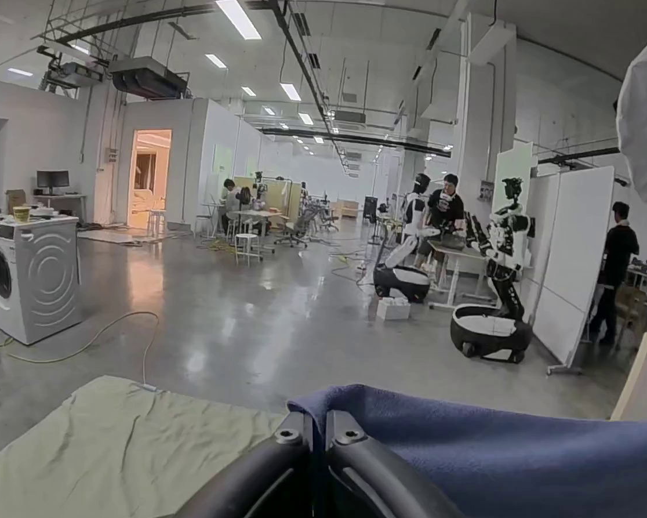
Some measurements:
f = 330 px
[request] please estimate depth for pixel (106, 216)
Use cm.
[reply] 624.1 centimetres.
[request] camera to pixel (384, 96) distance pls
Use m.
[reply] 7.239 metres.
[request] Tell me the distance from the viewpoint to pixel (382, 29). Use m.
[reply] 5.544 metres.
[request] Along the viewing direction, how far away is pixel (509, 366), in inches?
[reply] 94.8 inches.
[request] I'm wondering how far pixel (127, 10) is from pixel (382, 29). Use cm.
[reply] 484.7 centimetres.
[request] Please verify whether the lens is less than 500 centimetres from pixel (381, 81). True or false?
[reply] False.
